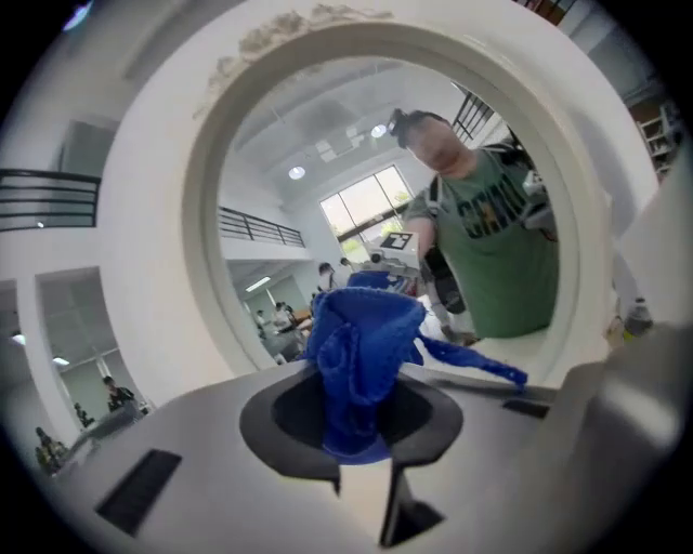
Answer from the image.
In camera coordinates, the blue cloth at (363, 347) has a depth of 8.4 cm.
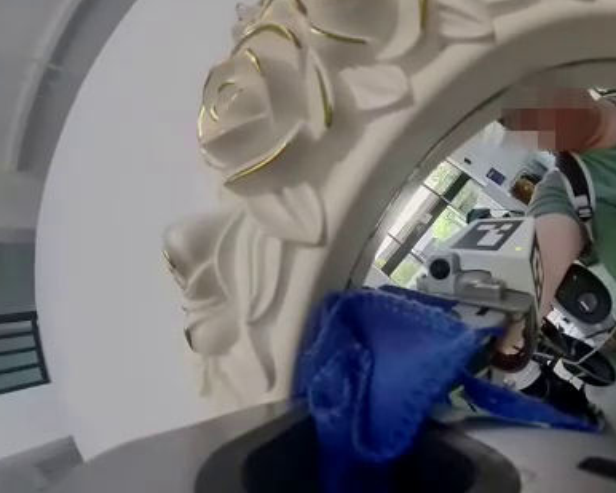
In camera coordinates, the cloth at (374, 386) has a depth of 7.7 cm.
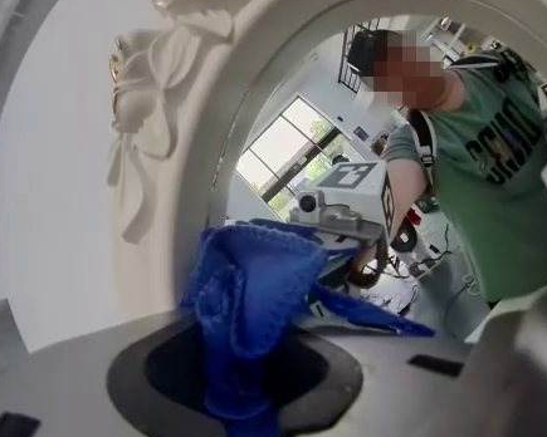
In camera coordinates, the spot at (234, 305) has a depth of 8.0 cm.
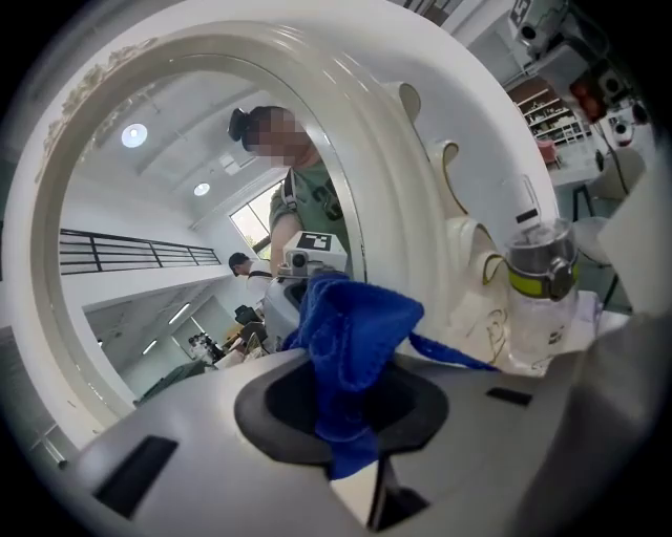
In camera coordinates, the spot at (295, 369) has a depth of 6.9 cm.
